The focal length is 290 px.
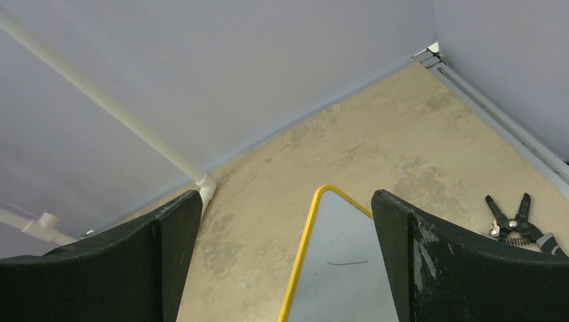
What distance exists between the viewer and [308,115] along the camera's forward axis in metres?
0.725

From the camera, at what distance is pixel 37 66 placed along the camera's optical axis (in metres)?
0.588

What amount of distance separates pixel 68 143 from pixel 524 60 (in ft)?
3.079

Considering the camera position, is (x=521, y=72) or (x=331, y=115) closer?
(x=521, y=72)

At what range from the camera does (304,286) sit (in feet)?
0.779

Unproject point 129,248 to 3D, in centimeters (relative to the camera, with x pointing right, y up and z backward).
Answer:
(-4.6, -2.4, -8.2)

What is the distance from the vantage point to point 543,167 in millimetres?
395

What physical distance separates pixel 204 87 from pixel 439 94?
49.7cm

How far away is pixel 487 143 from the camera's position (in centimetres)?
45.0

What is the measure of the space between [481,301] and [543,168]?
450 millimetres

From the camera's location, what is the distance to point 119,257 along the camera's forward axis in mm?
77

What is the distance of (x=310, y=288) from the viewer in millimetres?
240

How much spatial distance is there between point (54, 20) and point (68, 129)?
0.835 ft

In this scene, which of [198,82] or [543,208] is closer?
[543,208]

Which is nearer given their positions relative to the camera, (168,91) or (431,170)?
(431,170)

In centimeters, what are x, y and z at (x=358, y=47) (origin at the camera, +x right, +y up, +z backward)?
(15.3, 26.3, -64.9)

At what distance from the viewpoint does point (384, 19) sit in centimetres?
61.3
